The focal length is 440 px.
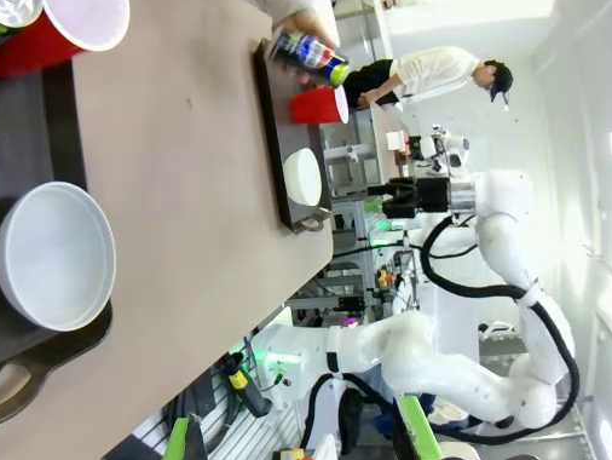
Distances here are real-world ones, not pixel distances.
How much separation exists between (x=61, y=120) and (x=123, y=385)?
30.5 centimetres

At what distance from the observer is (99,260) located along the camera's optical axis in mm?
374

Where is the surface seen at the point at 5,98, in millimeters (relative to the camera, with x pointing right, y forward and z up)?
(-258, 308, 120)

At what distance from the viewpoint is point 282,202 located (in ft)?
3.07

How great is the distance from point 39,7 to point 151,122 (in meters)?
0.32

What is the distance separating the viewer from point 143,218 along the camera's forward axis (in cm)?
51.9

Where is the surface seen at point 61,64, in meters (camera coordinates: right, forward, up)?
(-0.228, 0.352, 0.162)

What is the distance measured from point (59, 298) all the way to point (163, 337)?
0.23 meters

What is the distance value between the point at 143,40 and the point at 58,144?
245 mm

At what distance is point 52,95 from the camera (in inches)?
13.97

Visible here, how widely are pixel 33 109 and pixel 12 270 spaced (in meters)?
0.15

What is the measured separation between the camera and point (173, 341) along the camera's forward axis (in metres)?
0.57

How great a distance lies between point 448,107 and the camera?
4.26 m

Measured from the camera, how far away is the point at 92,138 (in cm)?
43.3

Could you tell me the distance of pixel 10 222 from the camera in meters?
0.28

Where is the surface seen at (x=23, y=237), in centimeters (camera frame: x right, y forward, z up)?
(-23.7, 31.6, -0.3)

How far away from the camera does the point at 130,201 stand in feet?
1.63

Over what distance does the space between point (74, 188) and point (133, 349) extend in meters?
0.23
